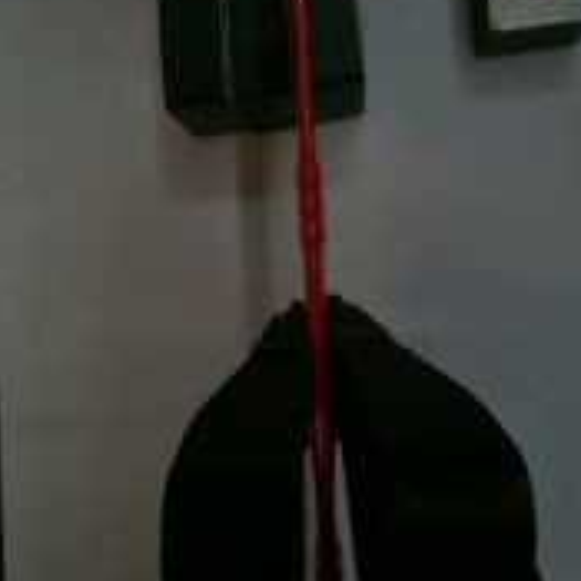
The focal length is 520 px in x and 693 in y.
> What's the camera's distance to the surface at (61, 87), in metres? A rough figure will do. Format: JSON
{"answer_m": 0.21}
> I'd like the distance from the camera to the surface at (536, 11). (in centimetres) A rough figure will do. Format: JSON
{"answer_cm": 17}
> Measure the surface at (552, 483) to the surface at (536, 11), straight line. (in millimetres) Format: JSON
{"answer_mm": 126}
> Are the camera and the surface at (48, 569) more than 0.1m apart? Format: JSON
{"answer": true}
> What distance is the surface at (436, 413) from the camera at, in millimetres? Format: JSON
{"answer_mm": 85}
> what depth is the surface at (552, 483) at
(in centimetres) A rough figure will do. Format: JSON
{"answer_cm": 19}
